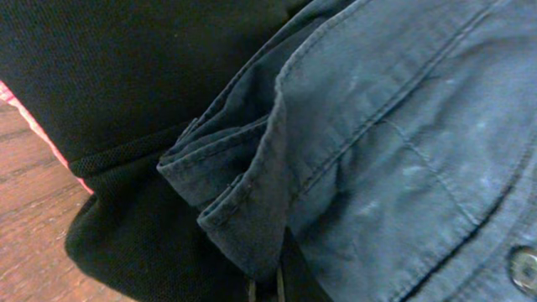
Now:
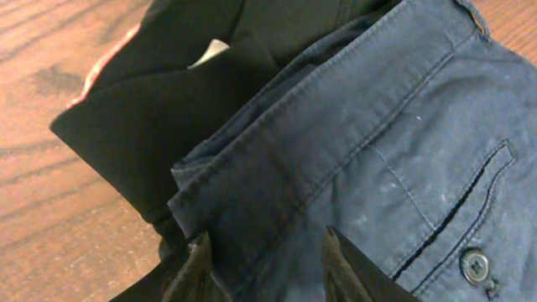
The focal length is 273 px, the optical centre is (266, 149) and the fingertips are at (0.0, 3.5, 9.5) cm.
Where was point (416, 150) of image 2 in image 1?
[445, 123]
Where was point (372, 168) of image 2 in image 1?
[387, 145]
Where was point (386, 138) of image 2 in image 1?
[405, 109]
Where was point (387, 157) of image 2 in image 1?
[407, 132]
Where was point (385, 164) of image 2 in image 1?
[404, 140]
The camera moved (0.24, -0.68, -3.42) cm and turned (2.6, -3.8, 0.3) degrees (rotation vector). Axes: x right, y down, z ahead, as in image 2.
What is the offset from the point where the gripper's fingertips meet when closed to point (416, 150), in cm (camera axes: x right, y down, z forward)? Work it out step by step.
Same point in image 1: (445, 123)
Lens distortion: small
Corrected for the turn = (445, 123) rotated by (-2.6, 3.8, -0.3) degrees = (471, 133)
Disparity in x = 471 − 416 = 55 px
Pixels from centre = 471 − 266 = 205 px
Depth = (focal length × move right − pixels from centre × move ahead) ÷ disparity = (273 × 0.24 − 205 × (-3.42)) ÷ 55 = (65.52 − (-701.1)) ÷ 55 = 766.62 ÷ 55 = 13.9 cm
Right of the camera = (x − centre x) × depth ÷ focal length = (416 − 266) × 13.9 ÷ 273 = 7.6 cm
Down from the camera = (y − centre y) × depth ÷ focal length = (150 − 149) × 13.9 ÷ 273 = 0.1 cm
Offset = (right, down, depth) − fingertips = (7.6, 0.1, 13.9) − (0.0, 3.5, 9.5) = (7.6, -3.4, 4.4) cm
Is that point where the fingertips would close? no
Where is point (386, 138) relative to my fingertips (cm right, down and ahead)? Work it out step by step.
Same point in image 1: (405, 109)
Lens distortion: small
Corrected for the turn = (405, 109) rotated by (-2.6, 3.8, -0.3) degrees = (428, 120)
Disparity in x = 428 − 386 = 42 px
Pixels from centre = 428 − 266 = 162 px
Depth = (focal length × move right − pixels from centre × move ahead) ÷ disparity = (273 × 0.24 − 162 × (-3.42)) ÷ 42 = (65.52 − (-554.04)) ÷ 42 = 619.56 ÷ 42 = 14.8 cm
Right of the camera = (x − centre x) × depth ÷ focal length = (386 − 266) × 14.8 ÷ 273 = 6.5 cm
Down from the camera = (y − centre y) × depth ÷ focal length = (138 − 149) × 14.8 ÷ 273 = -0.6 cm
Offset = (right, down, depth) − fingertips = (6.5, -0.6, 14.8) − (0.0, 3.5, 9.5) = (6.5, -4.1, 5.3) cm
Is that point where the fingertips would close? no
